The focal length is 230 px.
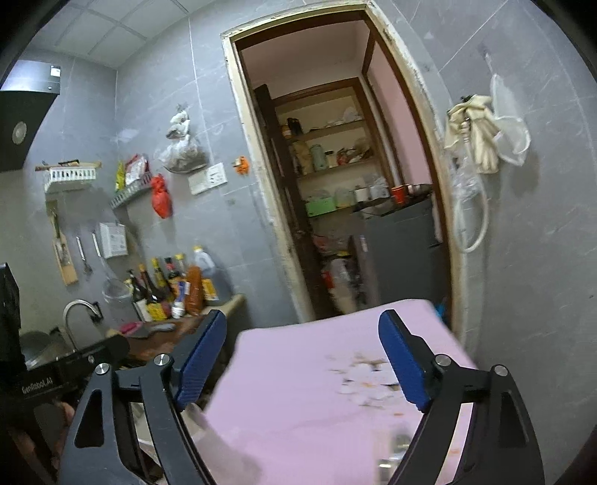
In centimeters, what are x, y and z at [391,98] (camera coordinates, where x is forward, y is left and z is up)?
(128.5, -65.9, 110.2)

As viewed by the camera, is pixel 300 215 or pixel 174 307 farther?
pixel 300 215

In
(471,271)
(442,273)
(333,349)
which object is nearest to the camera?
(333,349)

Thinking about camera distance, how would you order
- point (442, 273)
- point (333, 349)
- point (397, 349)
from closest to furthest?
point (397, 349) → point (333, 349) → point (442, 273)

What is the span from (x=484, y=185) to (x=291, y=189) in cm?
130.3

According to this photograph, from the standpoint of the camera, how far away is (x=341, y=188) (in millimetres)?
2096

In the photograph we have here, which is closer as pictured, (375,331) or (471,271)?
(375,331)

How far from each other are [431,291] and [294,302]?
87.0cm

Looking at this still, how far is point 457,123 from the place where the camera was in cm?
55.6

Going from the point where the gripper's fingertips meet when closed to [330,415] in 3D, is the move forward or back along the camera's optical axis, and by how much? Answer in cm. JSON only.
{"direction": "forward", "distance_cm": 15.8}

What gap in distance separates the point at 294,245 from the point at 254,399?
0.670m

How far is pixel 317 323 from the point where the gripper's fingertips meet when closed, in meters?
0.450

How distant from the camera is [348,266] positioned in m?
1.870

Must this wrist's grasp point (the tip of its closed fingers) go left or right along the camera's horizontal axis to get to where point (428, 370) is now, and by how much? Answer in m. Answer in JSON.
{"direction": "right", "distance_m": 0.047}

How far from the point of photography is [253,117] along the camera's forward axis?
798 mm

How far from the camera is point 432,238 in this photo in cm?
115.7

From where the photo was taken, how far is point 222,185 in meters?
0.855

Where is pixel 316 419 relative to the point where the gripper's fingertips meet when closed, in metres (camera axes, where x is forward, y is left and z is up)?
(0.155, -0.025, -0.222)

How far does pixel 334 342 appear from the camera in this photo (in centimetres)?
47.4

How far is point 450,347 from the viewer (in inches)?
12.94

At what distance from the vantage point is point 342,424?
261 millimetres

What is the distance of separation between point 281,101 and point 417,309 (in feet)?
6.882

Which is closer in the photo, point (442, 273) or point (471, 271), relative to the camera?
point (471, 271)

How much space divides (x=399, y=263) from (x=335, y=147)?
53.43 inches

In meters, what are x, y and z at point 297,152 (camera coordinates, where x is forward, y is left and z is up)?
(1.990, 0.026, 0.921)

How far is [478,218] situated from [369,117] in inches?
59.56

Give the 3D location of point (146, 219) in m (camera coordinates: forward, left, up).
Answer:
(0.937, 0.751, 0.157)
